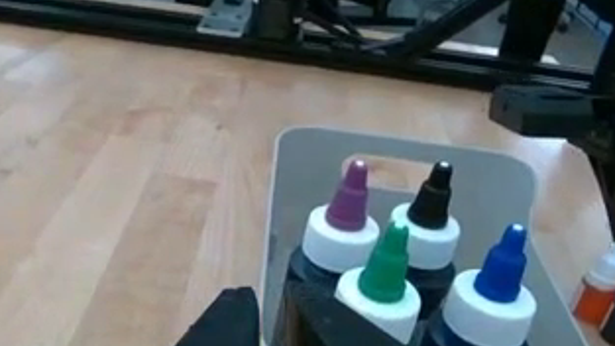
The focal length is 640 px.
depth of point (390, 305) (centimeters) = 21
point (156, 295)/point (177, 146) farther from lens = point (177, 146)
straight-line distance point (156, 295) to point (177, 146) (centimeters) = 19
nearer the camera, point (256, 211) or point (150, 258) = point (150, 258)
